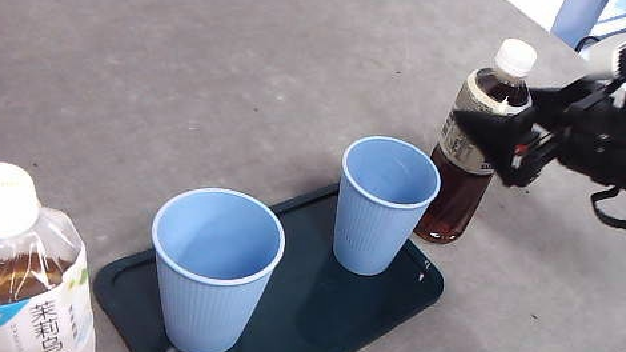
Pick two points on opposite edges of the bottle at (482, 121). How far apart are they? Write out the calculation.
Actual size: about 21.4 cm
Endpoints: (423, 238), (523, 42)
Size in pixels = sqrt((523 - 423)^2 + (238 - 42)^2) = 220 px
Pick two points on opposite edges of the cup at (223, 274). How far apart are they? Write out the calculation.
Actual size: about 11.9 cm
Endpoints: (211, 189), (233, 344)
Size in pixels = sqrt((233 - 211)^2 + (344 - 189)^2) = 157 px
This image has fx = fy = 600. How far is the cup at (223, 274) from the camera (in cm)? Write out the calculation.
Distance = focal length * actual size / size in pixels = 600 * 11.9 / 157 = 45.5 cm
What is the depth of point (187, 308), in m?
0.41
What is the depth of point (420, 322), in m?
0.55
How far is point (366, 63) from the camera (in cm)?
81.0
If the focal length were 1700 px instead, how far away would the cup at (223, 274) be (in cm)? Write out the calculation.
Distance = focal length * actual size / size in pixels = 1700 * 11.9 / 157 = 128.9 cm
